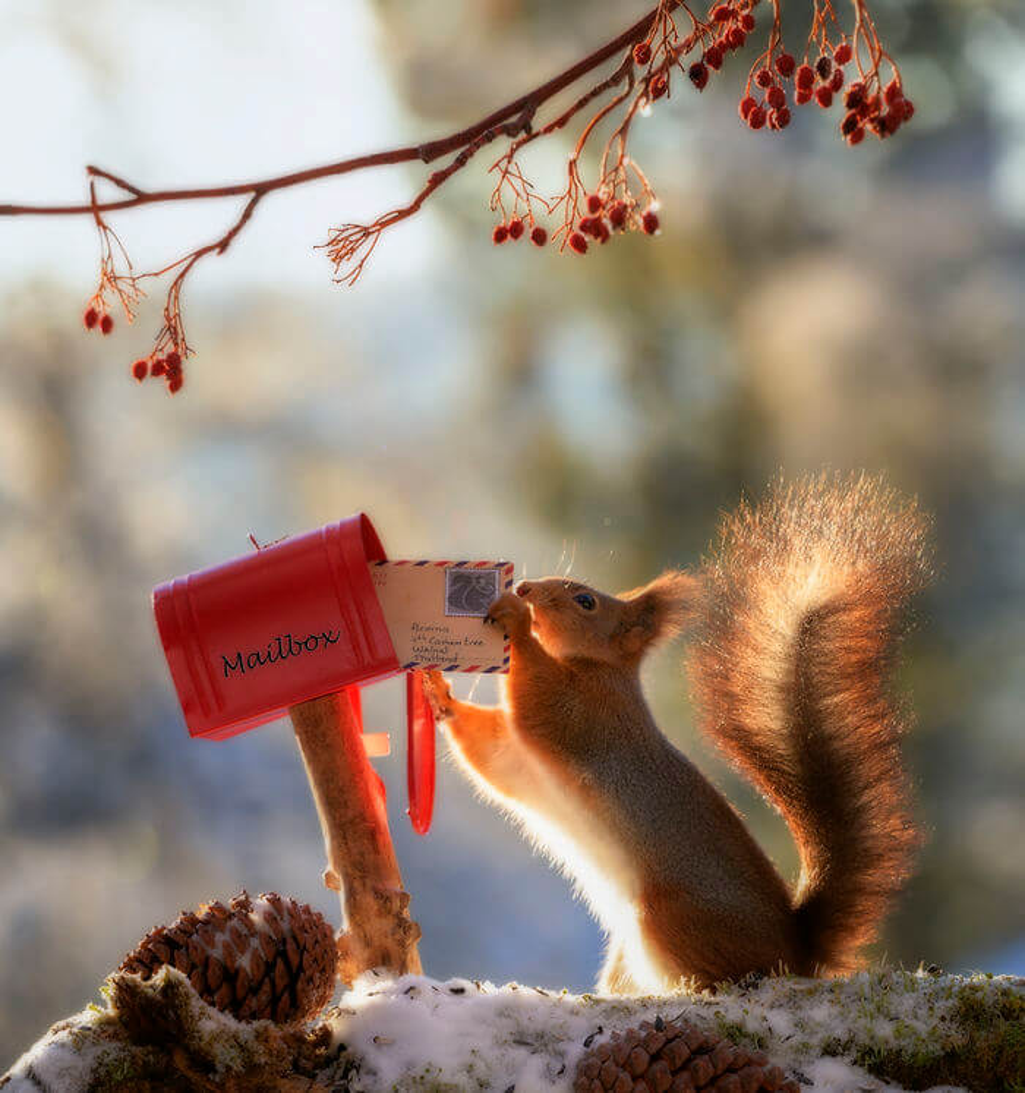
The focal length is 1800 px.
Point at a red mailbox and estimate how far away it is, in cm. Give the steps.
Location: (289, 639)
Edges: (157, 586), (429, 709)
Apparent span = √((429 − 157)² + (709 − 586)²) = 299 px
True span ≈ 11.4 cm
Distance from the camera = focal length × true span / apparent span = 1800 × 11.4 / 299 = 68.6 cm
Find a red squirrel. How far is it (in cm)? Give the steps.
Location: (754, 705)
Edges: (601, 986), (860, 476)
Apparent span = √((860 − 601)² + (986 − 476)²) = 572 px
True span ≈ 24.3 cm
Distance from the camera = focal length × true span / apparent span = 1800 × 24.3 / 572 = 76.5 cm
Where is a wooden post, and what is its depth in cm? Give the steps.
Location: (356, 840)
Edges: (321, 699), (388, 969)
Apparent span = √((388 − 321)² + (969 − 699)²) = 278 px
True span ≈ 10.8 cm
Distance from the camera = focal length × true span / apparent span = 1800 × 10.8 / 278 = 69.9 cm
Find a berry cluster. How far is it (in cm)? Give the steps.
Location: (825, 94)
Edges: (747, 85), (912, 106)
Apparent span = √((912 − 747)² + (106 − 85)²) = 166 px
True span ≈ 5.5 cm
Distance from the camera = focal length × true span / apparent span = 1800 × 5.5 / 166 = 59.6 cm
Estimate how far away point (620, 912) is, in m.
0.755
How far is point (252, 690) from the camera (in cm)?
68.6
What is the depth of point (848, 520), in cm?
75.8
